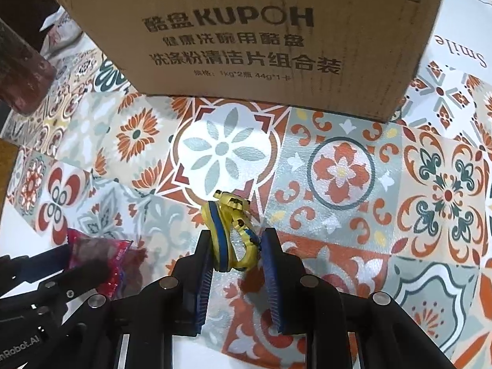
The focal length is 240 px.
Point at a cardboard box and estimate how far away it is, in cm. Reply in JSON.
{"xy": [312, 5], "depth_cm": 8.7}
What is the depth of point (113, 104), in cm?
24.2
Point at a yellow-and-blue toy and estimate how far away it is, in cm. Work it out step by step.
Location: (225, 214)
Endpoints: (210, 234), (251, 225)
Apparent span = √((251 - 210)² + (234 - 225)²) = 42 px
True span ≈ 2.1 cm
Distance = focal length · true span / apparent span = 240 · 2.1 / 42 = 12.0 cm
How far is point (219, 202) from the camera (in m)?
0.135
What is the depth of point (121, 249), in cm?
14.8
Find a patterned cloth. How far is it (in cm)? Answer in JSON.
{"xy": [425, 207], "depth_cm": 13.2}
